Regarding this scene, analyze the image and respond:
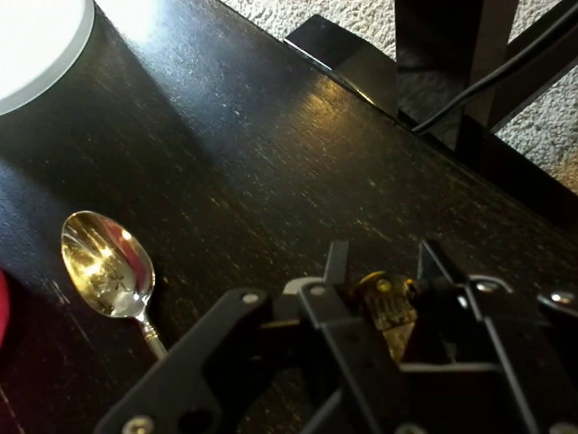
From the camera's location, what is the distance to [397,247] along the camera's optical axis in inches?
9.02

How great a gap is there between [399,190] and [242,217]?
0.297 ft

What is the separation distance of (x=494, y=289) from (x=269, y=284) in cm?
13.4

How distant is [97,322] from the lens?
253 millimetres

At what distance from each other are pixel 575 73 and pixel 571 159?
0.524ft

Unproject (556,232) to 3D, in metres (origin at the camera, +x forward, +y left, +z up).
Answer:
(0.213, -0.132, -0.008)

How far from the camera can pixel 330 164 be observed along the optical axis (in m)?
0.259

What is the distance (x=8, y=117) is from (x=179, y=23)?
0.149 m

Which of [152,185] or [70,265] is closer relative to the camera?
[70,265]

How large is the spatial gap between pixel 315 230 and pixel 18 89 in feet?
0.850

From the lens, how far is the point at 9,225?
0.980 feet

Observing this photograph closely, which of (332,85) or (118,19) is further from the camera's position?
(118,19)

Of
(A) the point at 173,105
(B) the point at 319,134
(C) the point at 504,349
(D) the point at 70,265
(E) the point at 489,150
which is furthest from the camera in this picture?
(E) the point at 489,150

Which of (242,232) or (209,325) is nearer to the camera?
(209,325)

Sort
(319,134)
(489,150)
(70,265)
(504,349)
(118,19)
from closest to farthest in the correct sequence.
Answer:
1. (504,349)
2. (70,265)
3. (319,134)
4. (118,19)
5. (489,150)

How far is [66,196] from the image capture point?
0.978ft

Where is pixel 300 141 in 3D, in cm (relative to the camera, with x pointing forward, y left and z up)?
(27.0, -0.7, 4.6)

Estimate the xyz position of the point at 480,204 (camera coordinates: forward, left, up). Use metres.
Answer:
(0.228, -0.101, 0.006)

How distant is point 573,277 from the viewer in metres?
0.203

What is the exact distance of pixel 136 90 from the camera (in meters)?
0.323

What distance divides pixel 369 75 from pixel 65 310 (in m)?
0.504

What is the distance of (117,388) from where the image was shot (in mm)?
234

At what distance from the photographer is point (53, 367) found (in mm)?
248
